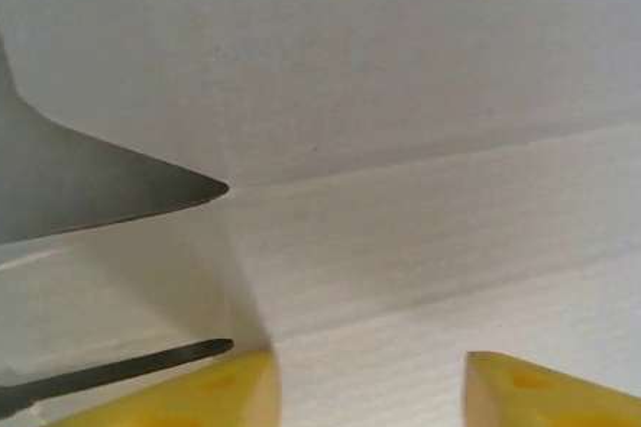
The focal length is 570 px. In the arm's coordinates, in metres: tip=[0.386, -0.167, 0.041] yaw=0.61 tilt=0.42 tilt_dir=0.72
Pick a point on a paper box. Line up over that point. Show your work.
Paper box: pixel (491, 6)
Where the gripper would land: (329, 315)
Error right in the picture ≈ 0.030 m
Error up in the picture ≈ 0.056 m
Picture right, in the arm's axes = (cos(yaw), sin(yaw)) = (cos(0.61), sin(0.61)) = (0.820, 0.573)
Picture up, in the arm's axes = (-sin(yaw), cos(yaw)) = (-0.573, 0.820)
Move = error right · picture right + error up · picture up = 0.030 · (0.820, 0.573) + 0.056 · (-0.573, 0.820) = (-0.007, 0.063) m
Goal = tip + move = (0.386, -0.167) + (-0.007, 0.063) = (0.379, -0.104) m
Length of the move = √((-0.007)² + 0.063²) = 0.063 m
Lined up to begin with (within 0.02 m)? 0.063 ≥ 0.02, so no
